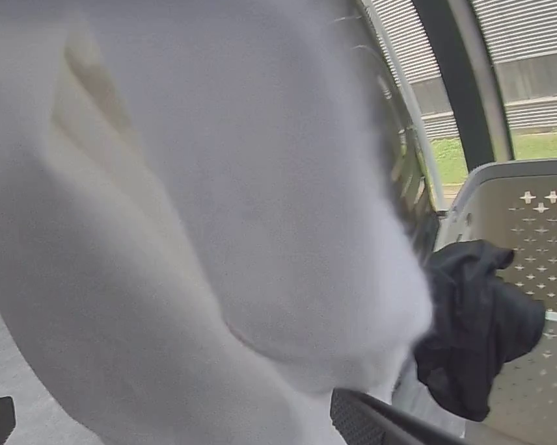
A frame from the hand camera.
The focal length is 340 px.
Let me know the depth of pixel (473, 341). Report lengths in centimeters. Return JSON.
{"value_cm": 35.7}
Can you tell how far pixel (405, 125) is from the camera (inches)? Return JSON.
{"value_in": 26.5}
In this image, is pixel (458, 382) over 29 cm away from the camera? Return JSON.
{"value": true}
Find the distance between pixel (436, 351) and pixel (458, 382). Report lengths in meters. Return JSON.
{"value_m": 0.056}
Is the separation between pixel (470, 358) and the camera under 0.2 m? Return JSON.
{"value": false}
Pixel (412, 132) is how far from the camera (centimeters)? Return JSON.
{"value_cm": 70.6}
